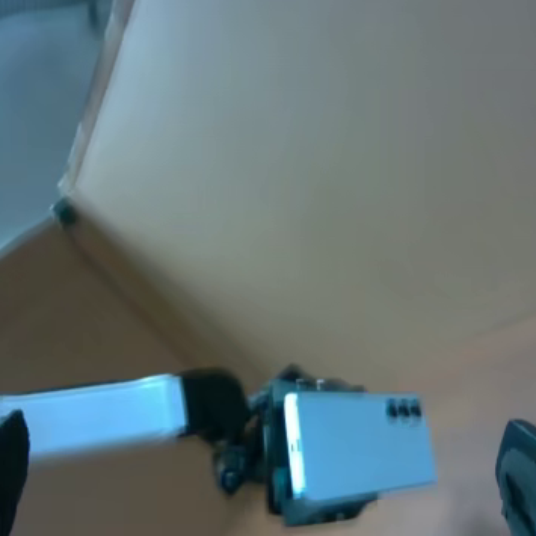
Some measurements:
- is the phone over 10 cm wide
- No.
